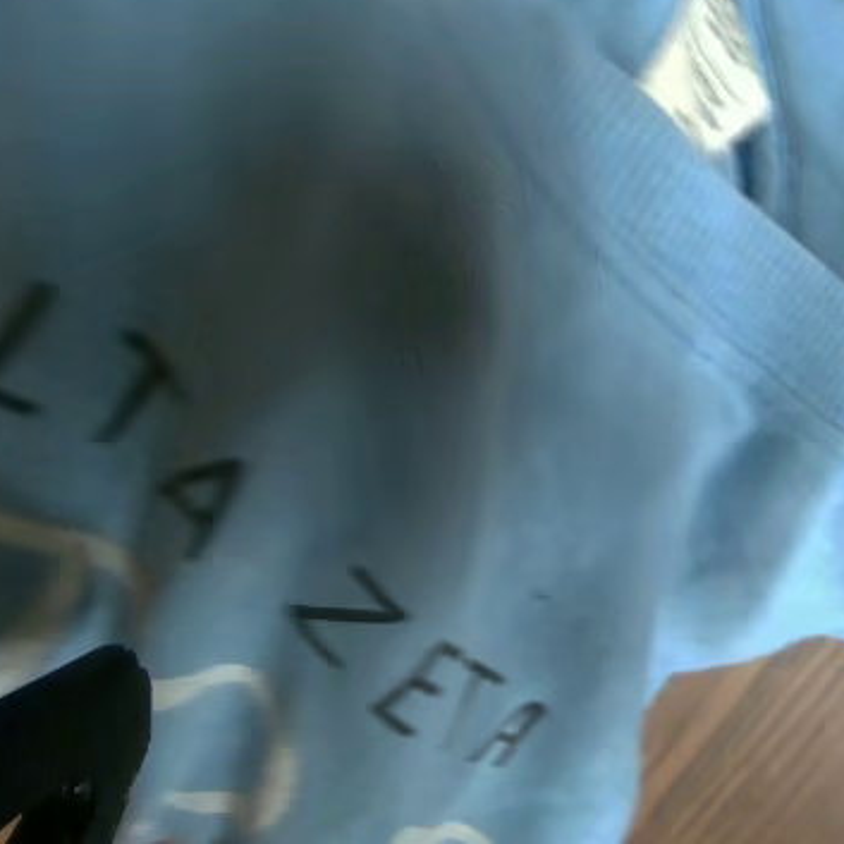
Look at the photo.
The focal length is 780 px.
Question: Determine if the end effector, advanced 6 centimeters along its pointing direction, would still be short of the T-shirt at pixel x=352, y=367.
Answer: no

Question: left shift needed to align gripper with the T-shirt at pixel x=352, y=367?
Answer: yes

